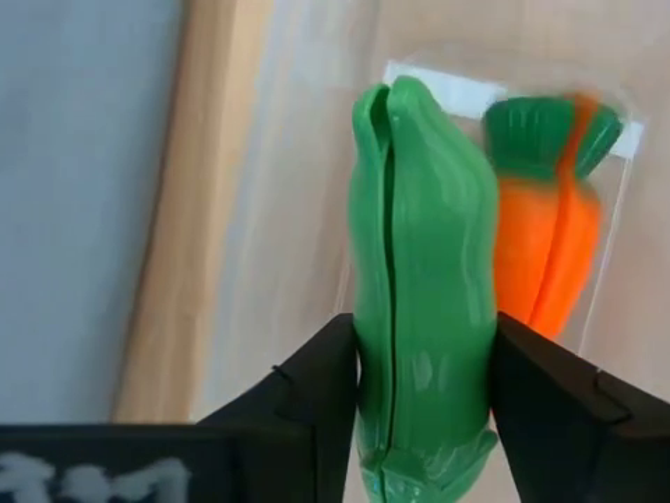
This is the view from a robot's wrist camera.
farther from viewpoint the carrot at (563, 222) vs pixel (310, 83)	pixel (310, 83)
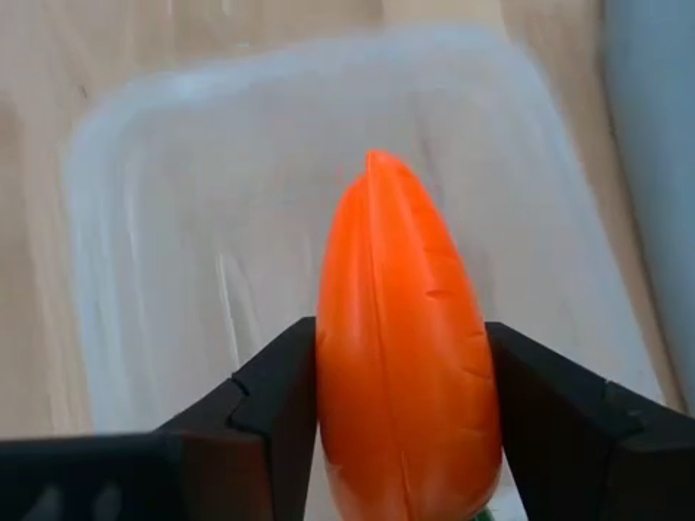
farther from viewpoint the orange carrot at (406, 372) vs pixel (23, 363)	pixel (23, 363)
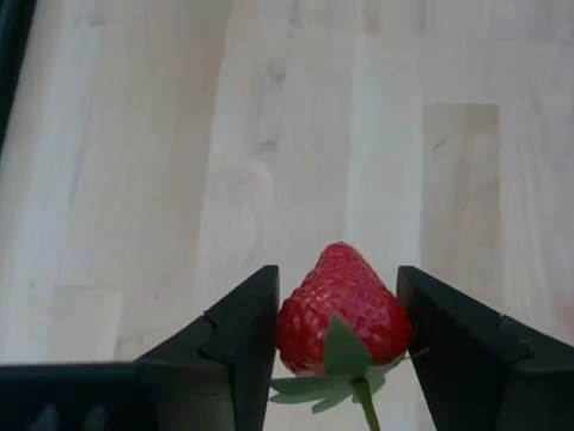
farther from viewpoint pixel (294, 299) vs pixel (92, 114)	pixel (92, 114)
